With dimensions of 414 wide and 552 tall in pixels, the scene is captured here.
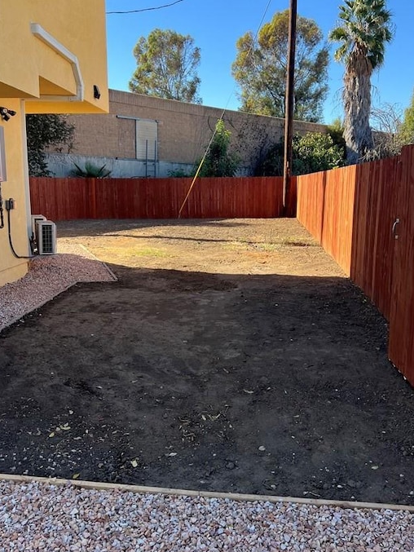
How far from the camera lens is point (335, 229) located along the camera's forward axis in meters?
9.73

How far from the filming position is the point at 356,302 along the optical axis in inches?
250

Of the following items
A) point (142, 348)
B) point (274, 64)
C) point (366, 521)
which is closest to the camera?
point (366, 521)

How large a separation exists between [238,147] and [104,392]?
83.5ft

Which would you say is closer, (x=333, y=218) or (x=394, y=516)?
(x=394, y=516)

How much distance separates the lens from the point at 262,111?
38.1 m

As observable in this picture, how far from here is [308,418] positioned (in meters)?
3.34

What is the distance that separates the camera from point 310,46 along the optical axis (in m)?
38.3

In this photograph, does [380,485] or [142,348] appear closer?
[380,485]

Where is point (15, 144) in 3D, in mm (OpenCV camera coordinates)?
(-3020, -2066, 7143)

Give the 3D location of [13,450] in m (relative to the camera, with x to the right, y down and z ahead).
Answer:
(-1.22, 1.10, 2.90)

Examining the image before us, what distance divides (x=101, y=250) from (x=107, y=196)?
9266 millimetres

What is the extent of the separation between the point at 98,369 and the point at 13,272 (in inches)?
150

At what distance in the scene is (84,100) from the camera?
27.0 ft

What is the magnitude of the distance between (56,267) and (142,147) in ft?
56.5

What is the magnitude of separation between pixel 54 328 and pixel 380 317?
389cm

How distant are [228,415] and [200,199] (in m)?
17.7

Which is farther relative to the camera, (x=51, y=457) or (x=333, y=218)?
(x=333, y=218)

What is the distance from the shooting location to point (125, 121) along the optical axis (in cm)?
2338

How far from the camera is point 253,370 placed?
4.17 metres

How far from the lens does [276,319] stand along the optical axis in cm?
571

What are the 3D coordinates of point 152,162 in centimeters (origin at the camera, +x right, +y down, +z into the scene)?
(-297, -622, 2502)

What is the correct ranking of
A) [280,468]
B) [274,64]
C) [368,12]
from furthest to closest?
[274,64], [368,12], [280,468]
